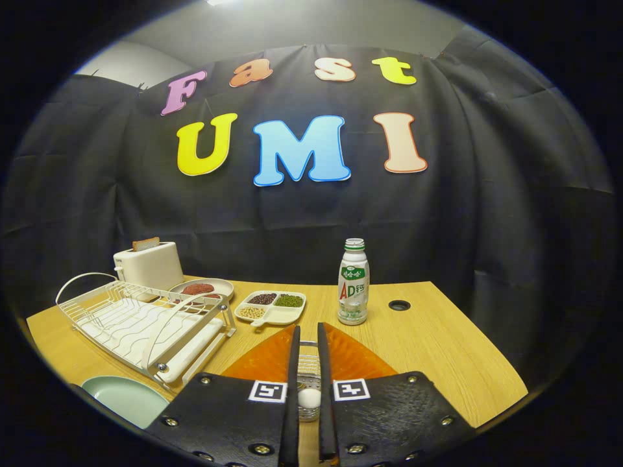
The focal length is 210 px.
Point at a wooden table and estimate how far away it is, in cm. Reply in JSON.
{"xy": [448, 350], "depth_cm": 26.0}
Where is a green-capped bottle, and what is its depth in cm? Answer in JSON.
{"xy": [353, 282], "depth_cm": 38.5}
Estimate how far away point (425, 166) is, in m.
0.648
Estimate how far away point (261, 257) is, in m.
0.766
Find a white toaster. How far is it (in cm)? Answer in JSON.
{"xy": [145, 263], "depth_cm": 46.3}
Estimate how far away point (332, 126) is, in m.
0.668
